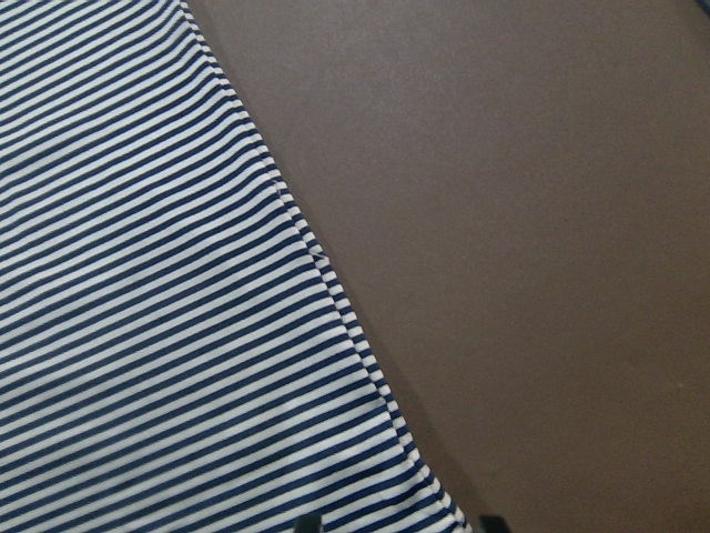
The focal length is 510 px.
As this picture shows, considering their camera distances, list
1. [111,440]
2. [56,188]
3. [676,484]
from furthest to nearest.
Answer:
[56,188] → [111,440] → [676,484]

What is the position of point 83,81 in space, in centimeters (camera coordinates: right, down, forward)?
(-12.3, -8.2, 23.0)

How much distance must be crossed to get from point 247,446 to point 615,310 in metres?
0.147

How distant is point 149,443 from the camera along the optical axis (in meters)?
0.199

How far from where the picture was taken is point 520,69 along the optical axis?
0.209 m

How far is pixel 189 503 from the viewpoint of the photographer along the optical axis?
0.639 feet

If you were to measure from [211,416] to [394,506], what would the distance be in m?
0.076

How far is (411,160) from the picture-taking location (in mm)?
209

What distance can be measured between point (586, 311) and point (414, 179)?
83 millimetres

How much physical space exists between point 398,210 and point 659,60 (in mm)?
119

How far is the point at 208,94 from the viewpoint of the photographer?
0.220 m

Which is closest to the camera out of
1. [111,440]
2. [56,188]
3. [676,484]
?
[676,484]

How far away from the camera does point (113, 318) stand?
209mm

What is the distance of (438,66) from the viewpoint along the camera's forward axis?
0.213 m

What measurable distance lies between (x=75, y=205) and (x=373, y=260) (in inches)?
5.17

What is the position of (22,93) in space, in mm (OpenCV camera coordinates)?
(-152, -78, 232)

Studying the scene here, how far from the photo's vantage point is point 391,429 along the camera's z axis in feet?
0.610

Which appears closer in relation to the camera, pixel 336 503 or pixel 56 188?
pixel 336 503

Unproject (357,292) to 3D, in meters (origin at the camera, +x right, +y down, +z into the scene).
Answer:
(0.001, 0.011, 0.204)

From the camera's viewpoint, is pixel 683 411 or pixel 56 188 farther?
pixel 56 188

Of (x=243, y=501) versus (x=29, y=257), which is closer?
(x=243, y=501)

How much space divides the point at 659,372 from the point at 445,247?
89mm

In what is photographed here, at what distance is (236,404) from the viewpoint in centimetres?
19.8
